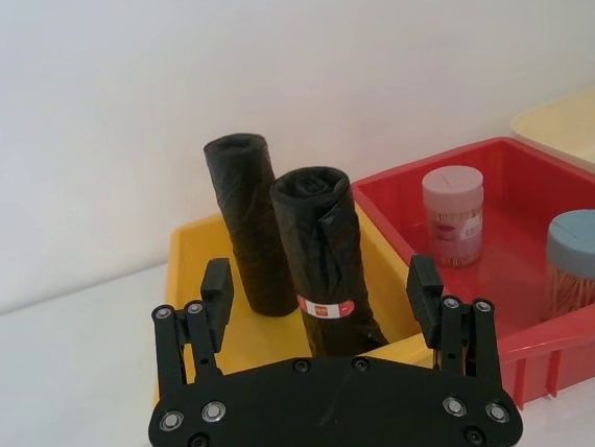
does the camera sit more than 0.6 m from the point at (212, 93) no
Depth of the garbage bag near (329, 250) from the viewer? roughly 0.204 m
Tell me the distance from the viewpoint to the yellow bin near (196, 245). roughly 0.412 m
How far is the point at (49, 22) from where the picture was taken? roughly 0.383 m
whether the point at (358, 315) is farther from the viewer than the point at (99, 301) no
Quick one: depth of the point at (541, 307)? roughly 0.305 m
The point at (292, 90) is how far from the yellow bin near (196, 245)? roughly 0.200 m
